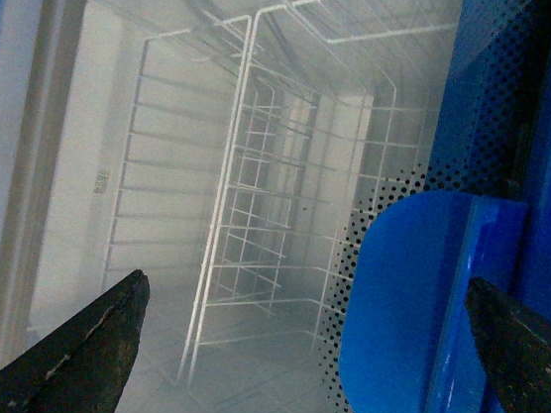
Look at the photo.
Query: which one is more distant the blue lid handle located at <418, 306> or point <288, 28>
a: point <288, 28>
b: the blue lid handle located at <418, 306>
Result: a
Query: which one is more distant point <505, 148> or point <517, 363>
a: point <505, 148>
b: point <517, 363>
Result: a
Query: which one is more distant point <525, 20> or point <27, 299>
a: point <525, 20>
b: point <27, 299>
Result: b
Query: which one is more distant point <143, 59> or point <413, 302>
a: point <413, 302>
b: point <143, 59>
Result: b
